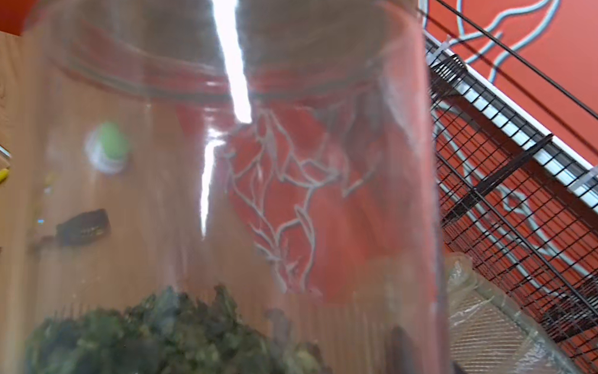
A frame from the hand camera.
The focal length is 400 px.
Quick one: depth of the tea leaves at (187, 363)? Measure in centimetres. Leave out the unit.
6.5

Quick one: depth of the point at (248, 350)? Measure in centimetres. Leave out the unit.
6.9

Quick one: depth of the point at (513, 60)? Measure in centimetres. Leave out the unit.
51.5

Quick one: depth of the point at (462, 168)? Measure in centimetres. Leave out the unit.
54.7

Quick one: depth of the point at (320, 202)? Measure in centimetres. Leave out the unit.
7.6

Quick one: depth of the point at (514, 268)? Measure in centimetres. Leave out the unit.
52.7

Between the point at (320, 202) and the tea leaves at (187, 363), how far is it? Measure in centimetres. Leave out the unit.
3.4

